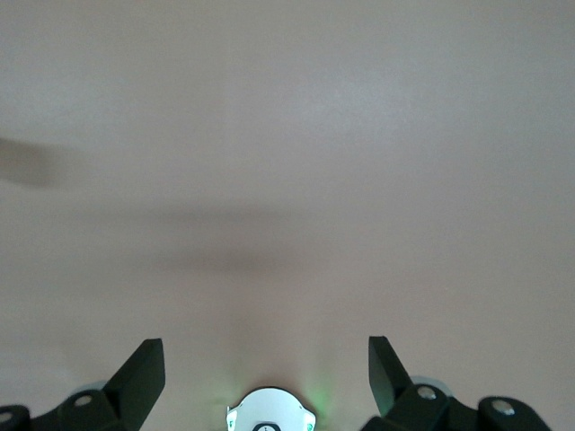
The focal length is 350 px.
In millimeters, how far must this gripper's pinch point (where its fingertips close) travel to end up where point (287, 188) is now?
499

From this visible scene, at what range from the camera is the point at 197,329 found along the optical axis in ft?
2.346

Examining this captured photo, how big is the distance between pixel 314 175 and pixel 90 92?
17.06 inches

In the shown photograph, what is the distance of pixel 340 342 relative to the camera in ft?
2.333

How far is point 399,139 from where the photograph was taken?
0.626 meters

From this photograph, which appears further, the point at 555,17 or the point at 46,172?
the point at 46,172

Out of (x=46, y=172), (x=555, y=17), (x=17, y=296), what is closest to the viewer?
(x=555, y=17)

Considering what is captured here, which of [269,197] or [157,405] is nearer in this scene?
[269,197]

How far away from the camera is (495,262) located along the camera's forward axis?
66.7 cm

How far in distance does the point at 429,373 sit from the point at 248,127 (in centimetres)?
61.7

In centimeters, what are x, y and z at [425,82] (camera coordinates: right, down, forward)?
(23.7, -23.6, 60.4)

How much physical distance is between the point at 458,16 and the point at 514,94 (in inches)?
6.56

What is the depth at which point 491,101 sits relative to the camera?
60.7 cm

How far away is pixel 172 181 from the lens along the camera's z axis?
0.654 metres

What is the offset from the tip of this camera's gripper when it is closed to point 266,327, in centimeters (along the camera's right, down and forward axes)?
(-3.7, 16.6, 54.5)

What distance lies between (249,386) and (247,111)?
1.850 ft

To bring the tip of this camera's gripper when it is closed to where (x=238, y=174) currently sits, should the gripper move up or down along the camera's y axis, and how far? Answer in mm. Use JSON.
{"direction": "up", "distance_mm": 138}

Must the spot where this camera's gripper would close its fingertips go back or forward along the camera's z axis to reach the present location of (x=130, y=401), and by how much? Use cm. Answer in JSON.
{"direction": "back", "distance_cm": 4.6}

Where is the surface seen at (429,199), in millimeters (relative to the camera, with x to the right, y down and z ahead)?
(261, -32, 646)

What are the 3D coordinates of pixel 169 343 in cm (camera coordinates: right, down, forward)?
(-25.2, 26.5, 72.4)

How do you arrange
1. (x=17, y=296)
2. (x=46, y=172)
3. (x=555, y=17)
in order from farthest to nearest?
(x=17, y=296) → (x=46, y=172) → (x=555, y=17)

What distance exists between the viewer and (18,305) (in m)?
0.718

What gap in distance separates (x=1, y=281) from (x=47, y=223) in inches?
6.62

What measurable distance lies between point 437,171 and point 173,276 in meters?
0.543

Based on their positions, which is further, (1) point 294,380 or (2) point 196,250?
(1) point 294,380

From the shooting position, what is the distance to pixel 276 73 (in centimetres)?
60.9

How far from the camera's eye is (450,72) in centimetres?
60.0
